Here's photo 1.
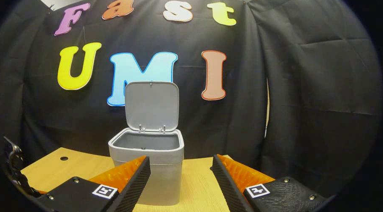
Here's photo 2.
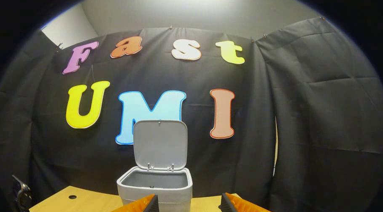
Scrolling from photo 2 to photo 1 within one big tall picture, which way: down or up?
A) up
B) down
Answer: B) down
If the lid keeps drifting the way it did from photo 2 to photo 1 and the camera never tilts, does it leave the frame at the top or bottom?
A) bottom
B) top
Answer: B) top
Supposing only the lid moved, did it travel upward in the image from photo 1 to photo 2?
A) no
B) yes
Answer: A) no
